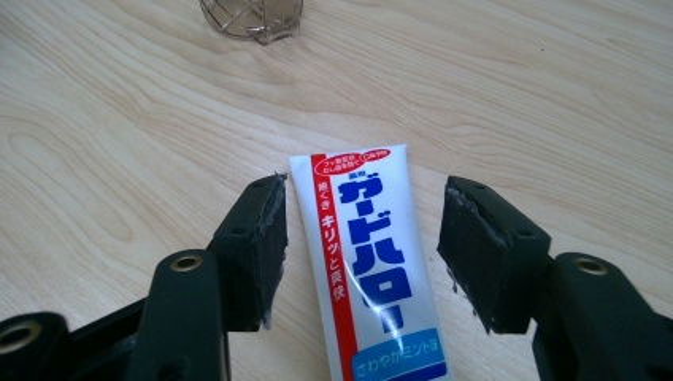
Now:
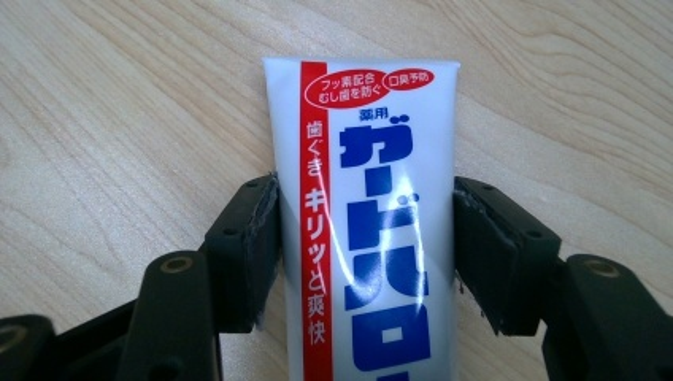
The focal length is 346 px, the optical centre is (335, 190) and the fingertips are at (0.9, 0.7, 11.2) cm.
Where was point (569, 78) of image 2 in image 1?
[481, 146]
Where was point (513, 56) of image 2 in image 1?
[442, 139]
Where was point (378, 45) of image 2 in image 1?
[356, 144]
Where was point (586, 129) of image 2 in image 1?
[501, 174]
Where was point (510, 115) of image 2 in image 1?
[448, 172]
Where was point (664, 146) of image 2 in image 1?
[556, 177]
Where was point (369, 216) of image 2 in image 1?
[362, 226]
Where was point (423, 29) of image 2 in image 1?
[382, 132]
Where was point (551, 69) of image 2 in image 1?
[468, 143]
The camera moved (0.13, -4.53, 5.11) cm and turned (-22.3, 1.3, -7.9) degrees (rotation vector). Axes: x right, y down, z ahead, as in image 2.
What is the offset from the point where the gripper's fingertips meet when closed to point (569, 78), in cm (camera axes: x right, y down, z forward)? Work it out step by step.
Match in image 1: (481, 146)
Lens distortion: small
With the camera's turn undone = (481, 146) rotated by (22.3, -1.3, 7.9) degrees = (505, 20)
Disparity in x = 505 - 569 = -64 px
Pixels from centre = 505 - 335 = 170 px
Depth = (focal length · move right - pixels from centre · move ahead) / disparity = (346 · 0.13 - 170 · 5.11) / (-64) = (44.98 - 868.7) / (-64) = -823.72 / (-64) = 12.9 cm
Right of the camera = (x - centre x) · depth / focal length = (569 - 335) · 12.9 / 346 = 8.7 cm
Down from the camera = (y - centre y) · depth / focal length = (78 - 190) · 12.9 / 346 = -4.2 cm
Offset = (right, down, depth) - fingertips = (8.7, -4.2, 12.9) - (0.9, 0.7, 11.2) = (7.8, -4.9, 1.7) cm
Between the fingers? no
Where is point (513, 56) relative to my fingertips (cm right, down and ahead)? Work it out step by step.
Match in image 1: (442, 139)
Lens distortion: small
With the camera's turn undone = (442, 139) rotated by (22.3, -1.3, 7.9) degrees = (464, 4)
Disparity in y = 4 - 56 = -52 px
Pixels from centre = 4 - 190 = -186 px
Depth = (focal length · move down - pixels from centre · move ahead) / disparity = (346 · (-4.53) - (-186) · 5.11) / (-52) = (-1567.38 - (-950.46)) / (-52) = -616.92 / (-52) = 11.9 cm
Right of the camera = (x - centre x) · depth / focal length = (513 - 335) · 11.9 / 346 = 6.1 cm
Down from the camera = (y - centre y) · depth / focal length = (56 - 190) · 11.9 / 346 = -4.6 cm
Offset = (right, down, depth) - fingertips = (6.1, -4.6, 11.9) - (0.9, 0.7, 11.2) = (5.2, -5.3, 0.7) cm
Between the fingers? no
